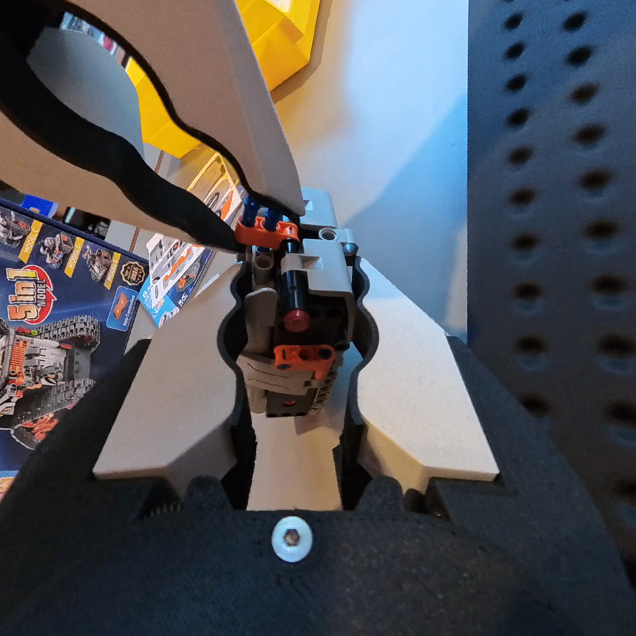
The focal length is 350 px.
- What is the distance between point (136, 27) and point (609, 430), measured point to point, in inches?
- It's about 6.4 inches.
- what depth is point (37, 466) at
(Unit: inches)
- Somewhere near 2.5 inches.
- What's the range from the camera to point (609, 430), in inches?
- Point (609, 430) sits about 4.6 inches away.
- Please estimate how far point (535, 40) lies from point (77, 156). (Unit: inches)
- The distance is about 8.2 inches.
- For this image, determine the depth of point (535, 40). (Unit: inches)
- Approximately 6.5 inches.
